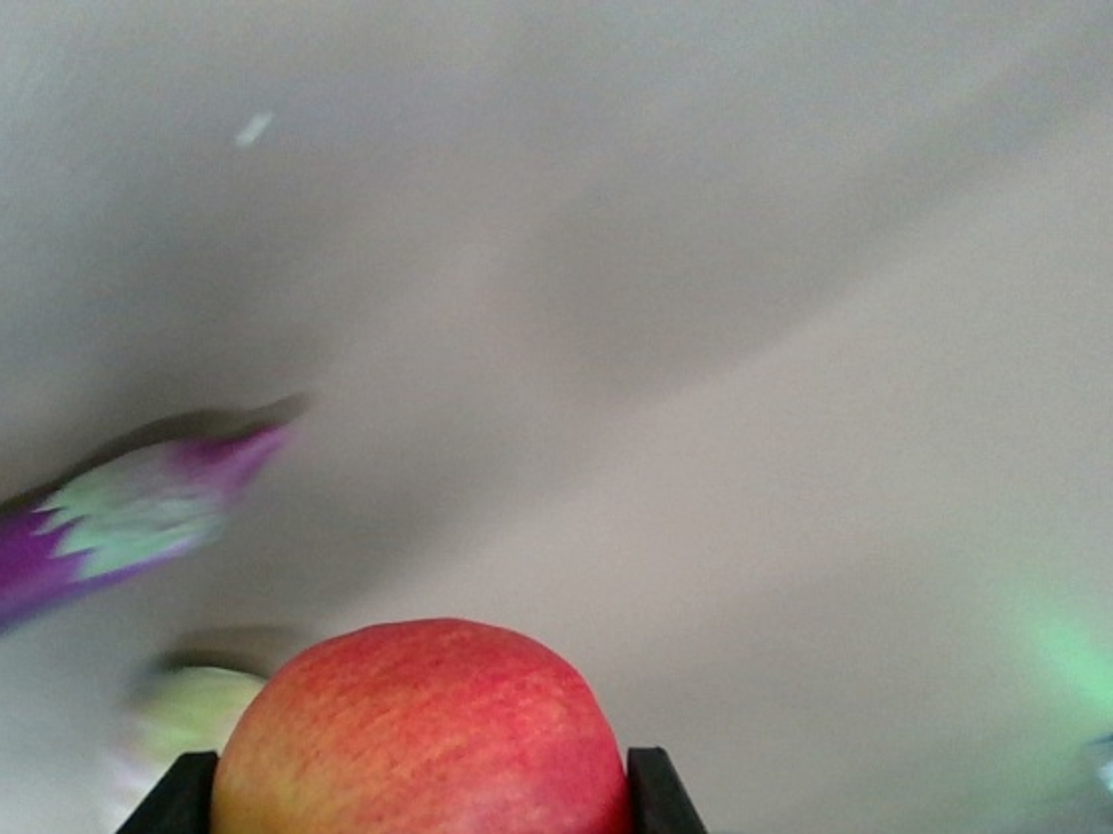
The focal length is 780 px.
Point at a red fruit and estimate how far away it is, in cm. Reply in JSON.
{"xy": [422, 804], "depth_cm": 11.6}
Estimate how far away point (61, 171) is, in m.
0.20
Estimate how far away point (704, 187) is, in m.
0.22
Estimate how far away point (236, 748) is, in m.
0.14
